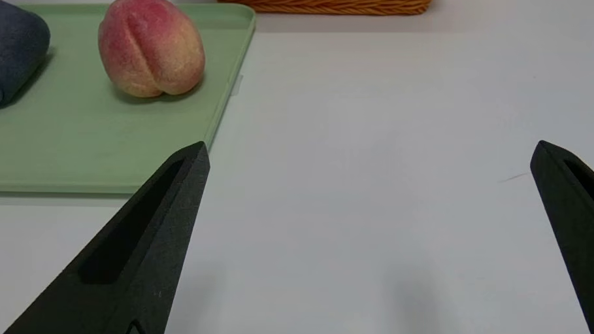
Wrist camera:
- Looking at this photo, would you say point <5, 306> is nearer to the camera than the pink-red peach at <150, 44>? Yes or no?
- Yes
